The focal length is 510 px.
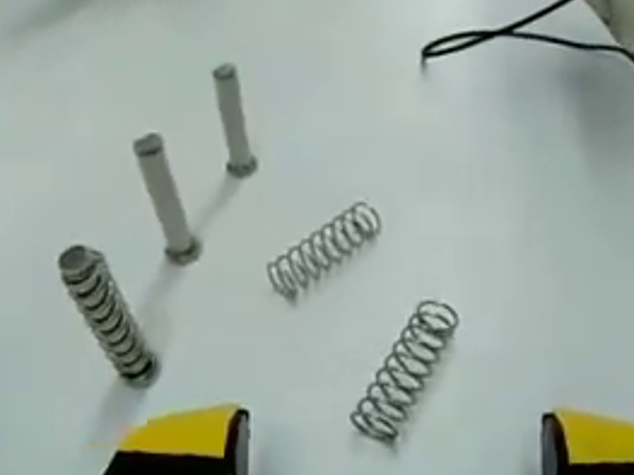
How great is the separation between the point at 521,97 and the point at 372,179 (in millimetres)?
131

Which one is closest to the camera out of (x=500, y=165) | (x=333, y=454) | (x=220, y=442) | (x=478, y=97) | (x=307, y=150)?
(x=220, y=442)

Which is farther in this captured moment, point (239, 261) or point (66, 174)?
point (66, 174)

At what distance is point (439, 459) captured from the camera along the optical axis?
0.467 ft

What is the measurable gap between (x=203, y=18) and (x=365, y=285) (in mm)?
407

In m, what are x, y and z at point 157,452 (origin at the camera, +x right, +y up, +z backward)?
(-0.034, -0.044, -0.095)

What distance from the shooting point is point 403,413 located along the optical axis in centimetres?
15.3

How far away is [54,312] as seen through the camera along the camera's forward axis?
205 millimetres

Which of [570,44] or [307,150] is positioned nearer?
[307,150]

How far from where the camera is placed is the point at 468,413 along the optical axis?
0.15 metres

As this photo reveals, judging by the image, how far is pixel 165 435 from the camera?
0.10 m

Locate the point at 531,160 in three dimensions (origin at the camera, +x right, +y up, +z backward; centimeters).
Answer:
(11.3, 4.0, -25.0)

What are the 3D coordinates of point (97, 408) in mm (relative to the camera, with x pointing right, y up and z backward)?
(-81, -63, -167)

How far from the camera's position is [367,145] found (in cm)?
27.5

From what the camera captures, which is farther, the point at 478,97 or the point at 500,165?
the point at 478,97

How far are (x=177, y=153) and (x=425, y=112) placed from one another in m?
0.15

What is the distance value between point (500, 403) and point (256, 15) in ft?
1.45

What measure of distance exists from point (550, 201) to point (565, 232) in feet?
0.07

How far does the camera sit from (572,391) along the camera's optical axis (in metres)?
0.15

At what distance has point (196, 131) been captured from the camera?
0.31 meters

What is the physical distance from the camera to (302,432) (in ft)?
0.51

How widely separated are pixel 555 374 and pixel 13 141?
37.6 cm

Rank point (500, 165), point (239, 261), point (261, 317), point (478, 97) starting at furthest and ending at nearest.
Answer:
point (478, 97)
point (500, 165)
point (239, 261)
point (261, 317)
